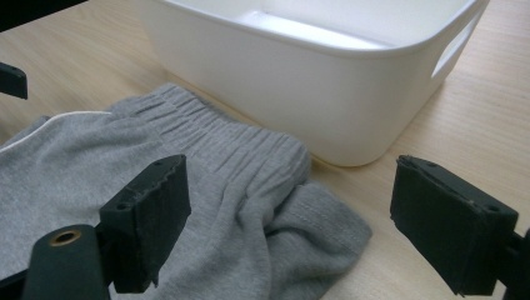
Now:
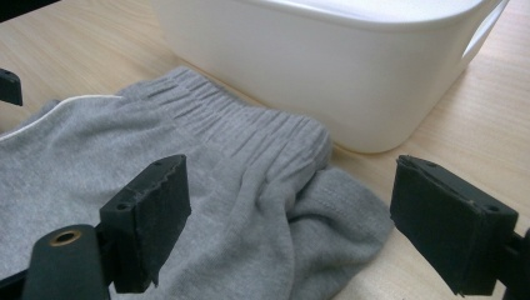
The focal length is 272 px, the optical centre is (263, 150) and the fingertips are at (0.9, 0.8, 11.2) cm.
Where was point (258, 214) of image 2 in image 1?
[238, 228]
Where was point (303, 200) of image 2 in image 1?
[281, 214]
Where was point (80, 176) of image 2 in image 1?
[68, 191]
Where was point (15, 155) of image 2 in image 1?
[4, 171]
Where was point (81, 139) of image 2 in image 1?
[70, 155]
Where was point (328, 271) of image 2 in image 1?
[305, 282]
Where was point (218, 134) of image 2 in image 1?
[202, 150]
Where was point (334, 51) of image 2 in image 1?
[310, 74]
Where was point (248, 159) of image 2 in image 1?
[229, 175]
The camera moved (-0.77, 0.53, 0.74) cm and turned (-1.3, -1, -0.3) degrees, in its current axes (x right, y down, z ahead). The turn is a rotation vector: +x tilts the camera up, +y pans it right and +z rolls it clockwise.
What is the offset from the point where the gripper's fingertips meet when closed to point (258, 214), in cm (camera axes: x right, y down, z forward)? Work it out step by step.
Same point in image 1: (238, 228)
Lens distortion: small
Corrected for the turn = (238, 228) rotated by (1.3, 1, 0.3) degrees = (243, 221)
Parallax in x = 243 − 258 = -15 px
Pixels from centre = 243 − 263 = -20 px
Depth = (focal length × move right − pixels from centre × move ahead) / parallax = (272 × (-0.77) − (-20) × 0.74) / (-15) = (-209.44 − (-14.8)) / (-15) = -194.64 / (-15) = 13.0 cm
Right of the camera = (x − centre x) × depth / focal length = (258 − 263) × 13.0 / 272 = -0.2 cm
Down from the camera = (y − centre y) × depth / focal length = (214 − 150) × 13.0 / 272 = 3.1 cm
From the fingertips = (right, down, depth) − fingertips = (-0.2, 3.1, 13.0) − (0.9, 0.8, 11.2) = (-1.1, 2.3, 1.8) cm
Between the fingers? no
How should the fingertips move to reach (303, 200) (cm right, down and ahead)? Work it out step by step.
Same point in image 1: (281, 214)
Lens distortion: small
Corrected for the turn = (281, 214) rotated by (1.3, 1, 0.3) degrees = (285, 208)
Parallax in x = 285 − 303 = -18 px
Pixels from centre = 285 − 263 = 22 px
Depth = (focal length × move right − pixels from centre × move ahead) / parallax = (272 × (-0.77) − 22 × 0.74) / (-18) = (-209.44 − 16.28) / (-18) = -225.72 / (-18) = 12.5 cm
Right of the camera = (x − centre x) × depth / focal length = (303 − 263) × 12.5 / 272 = 1.8 cm
Down from the camera = (y − centre y) × depth / focal length = (200 − 150) × 12.5 / 272 = 2.3 cm
From the fingertips = (right, down, depth) − fingertips = (1.8, 2.3, 12.5) − (0.9, 0.8, 11.2) = (0.9, 1.5, 1.3) cm
Between the fingers? maybe
